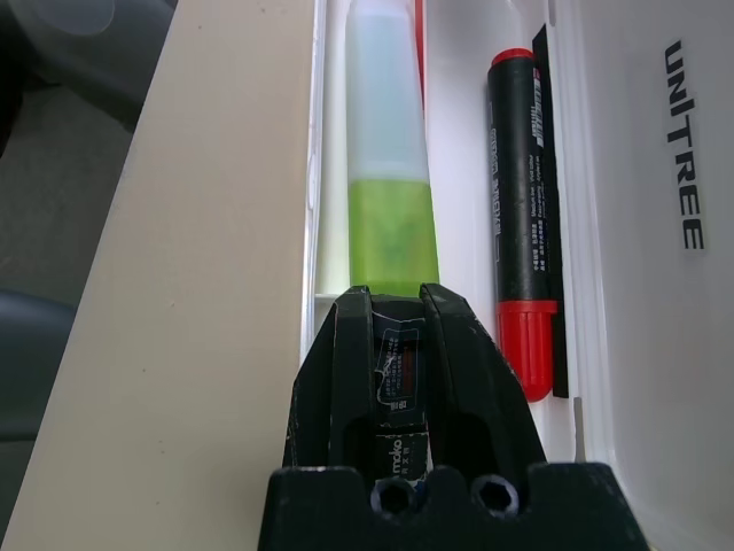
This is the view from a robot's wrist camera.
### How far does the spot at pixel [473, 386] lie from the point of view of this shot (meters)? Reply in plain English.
Measured from the camera, the spot at pixel [473, 386] is 0.080 meters away.

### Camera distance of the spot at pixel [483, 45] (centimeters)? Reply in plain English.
The spot at pixel [483, 45] has a depth from the camera of 17.6 centimeters.

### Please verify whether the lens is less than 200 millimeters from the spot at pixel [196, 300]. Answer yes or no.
Yes.

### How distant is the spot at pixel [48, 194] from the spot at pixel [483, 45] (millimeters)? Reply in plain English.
As the crow flies, the spot at pixel [483, 45] to the spot at pixel [48, 194] is 793 millimeters.

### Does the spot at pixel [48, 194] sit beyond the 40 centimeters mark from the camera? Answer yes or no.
Yes.

